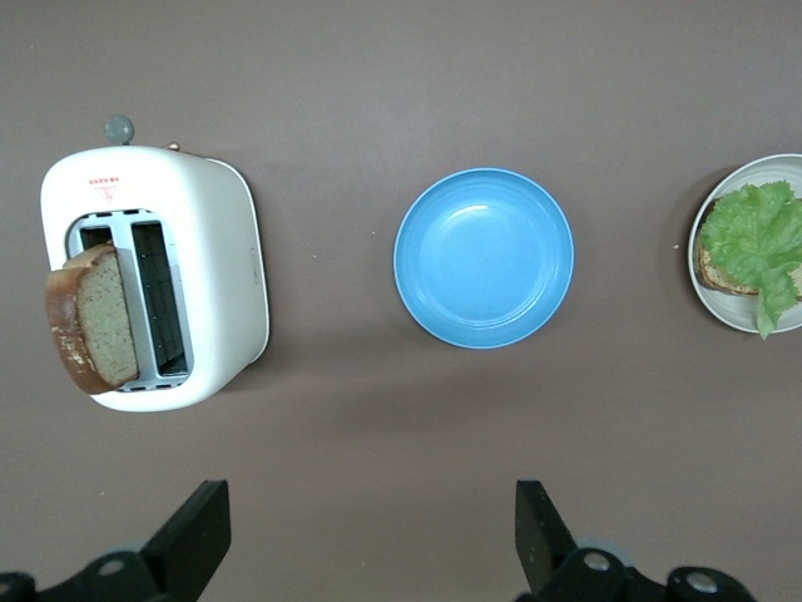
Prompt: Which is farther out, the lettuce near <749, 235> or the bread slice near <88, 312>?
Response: The lettuce sits farther back.

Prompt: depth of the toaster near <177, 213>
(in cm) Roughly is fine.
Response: About 39 cm from the camera.

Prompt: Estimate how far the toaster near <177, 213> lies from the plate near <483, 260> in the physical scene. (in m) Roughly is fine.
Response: roughly 0.32 m

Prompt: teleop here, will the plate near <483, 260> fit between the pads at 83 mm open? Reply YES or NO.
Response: NO

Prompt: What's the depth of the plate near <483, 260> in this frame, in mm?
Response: 550 mm.

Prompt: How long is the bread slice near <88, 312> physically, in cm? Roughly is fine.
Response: It's 10 cm long.

